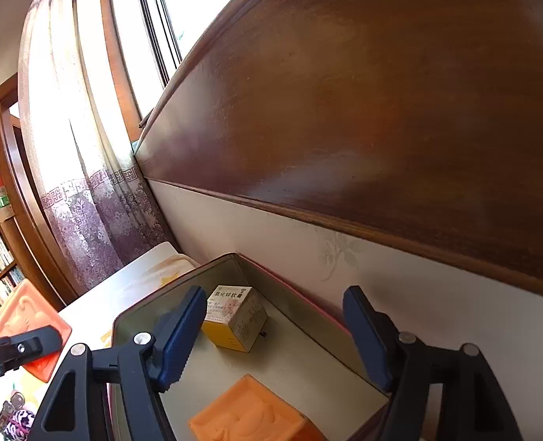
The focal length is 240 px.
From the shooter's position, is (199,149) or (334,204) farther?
(199,149)

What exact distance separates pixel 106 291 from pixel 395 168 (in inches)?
23.41

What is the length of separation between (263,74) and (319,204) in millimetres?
60

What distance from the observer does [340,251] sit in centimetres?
12.4

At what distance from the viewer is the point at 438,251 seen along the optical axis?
6.3cm

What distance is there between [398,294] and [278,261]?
113mm

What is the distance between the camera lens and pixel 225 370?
19.2cm

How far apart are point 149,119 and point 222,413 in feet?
1.139

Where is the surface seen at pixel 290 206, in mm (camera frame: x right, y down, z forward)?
(10, -7, 122)

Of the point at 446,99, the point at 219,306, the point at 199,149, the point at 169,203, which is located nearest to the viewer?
the point at 446,99

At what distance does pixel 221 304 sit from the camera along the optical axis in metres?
0.213

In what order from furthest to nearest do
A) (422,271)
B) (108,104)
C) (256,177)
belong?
(108,104) → (256,177) → (422,271)

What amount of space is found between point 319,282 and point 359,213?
8.7 centimetres

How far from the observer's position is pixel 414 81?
0.045m

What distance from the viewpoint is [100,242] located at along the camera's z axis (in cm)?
69.3

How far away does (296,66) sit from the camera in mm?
72

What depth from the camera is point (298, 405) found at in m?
0.142

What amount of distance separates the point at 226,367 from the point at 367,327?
17.4cm

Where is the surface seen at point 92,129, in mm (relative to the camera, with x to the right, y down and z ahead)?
(-691, -356, 694)

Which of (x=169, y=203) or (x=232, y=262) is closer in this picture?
(x=232, y=262)

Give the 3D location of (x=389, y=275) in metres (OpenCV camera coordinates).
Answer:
(0.054, 0.025, 0.100)

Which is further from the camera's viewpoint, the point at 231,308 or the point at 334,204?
the point at 231,308

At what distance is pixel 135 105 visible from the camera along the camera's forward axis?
867 mm
